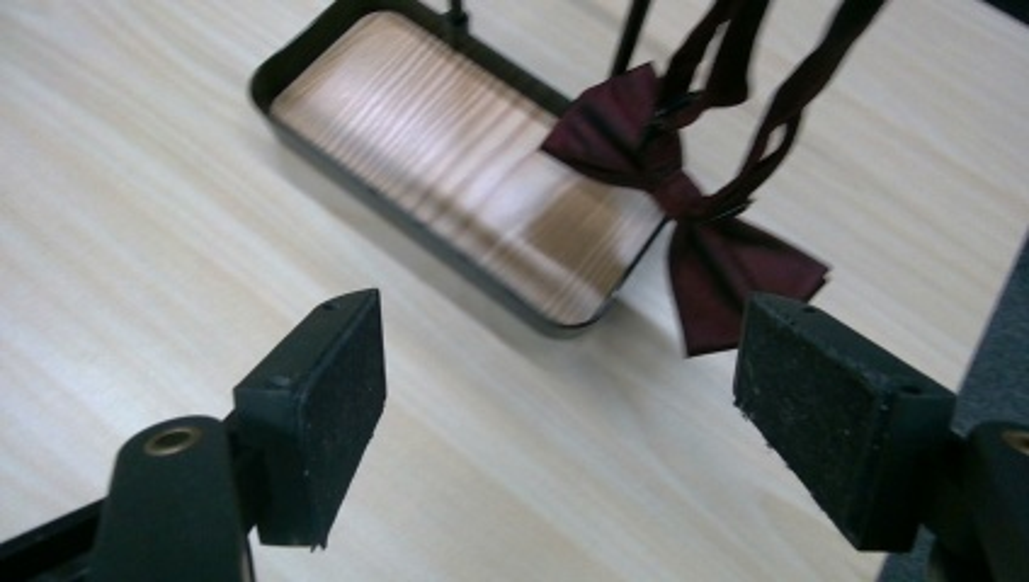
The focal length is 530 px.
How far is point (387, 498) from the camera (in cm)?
22.5
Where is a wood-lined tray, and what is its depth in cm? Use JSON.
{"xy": [416, 115], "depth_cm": 27.3}
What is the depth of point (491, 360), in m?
0.245
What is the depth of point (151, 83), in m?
0.279
